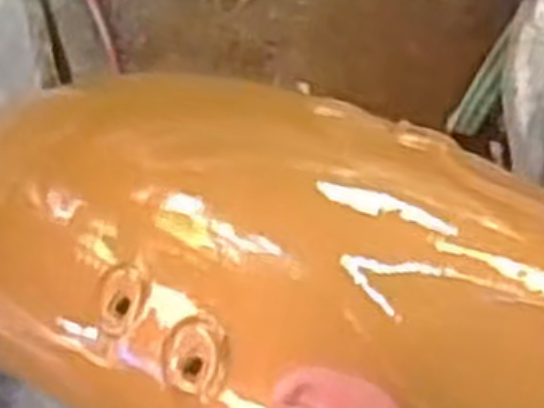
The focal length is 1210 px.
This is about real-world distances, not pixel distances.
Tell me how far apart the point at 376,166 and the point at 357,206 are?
0.047 ft

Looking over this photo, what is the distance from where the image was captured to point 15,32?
710 mm

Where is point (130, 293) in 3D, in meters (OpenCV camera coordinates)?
(-0.039, 0.024, 0.331)

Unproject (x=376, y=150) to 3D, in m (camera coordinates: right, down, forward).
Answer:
(0.032, -0.016, 0.367)

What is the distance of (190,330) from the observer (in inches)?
12.33

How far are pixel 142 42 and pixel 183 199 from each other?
45.58 inches

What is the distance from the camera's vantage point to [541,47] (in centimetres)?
103.9

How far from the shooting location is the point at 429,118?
152.5 centimetres

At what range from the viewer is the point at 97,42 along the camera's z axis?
4.959 feet

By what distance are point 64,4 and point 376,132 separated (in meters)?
1.218

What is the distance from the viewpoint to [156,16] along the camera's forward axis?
153.0cm

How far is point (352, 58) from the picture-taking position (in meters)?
1.525

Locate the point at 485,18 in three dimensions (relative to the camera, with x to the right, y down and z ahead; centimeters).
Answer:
(27.1, -23.6, 153.1)

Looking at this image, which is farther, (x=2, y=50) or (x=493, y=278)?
(x=2, y=50)

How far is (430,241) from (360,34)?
1.202 meters

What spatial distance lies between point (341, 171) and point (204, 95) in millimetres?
68

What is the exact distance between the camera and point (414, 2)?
5.043ft

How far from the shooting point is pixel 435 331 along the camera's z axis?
32.7 centimetres

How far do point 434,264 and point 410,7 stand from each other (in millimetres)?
1228
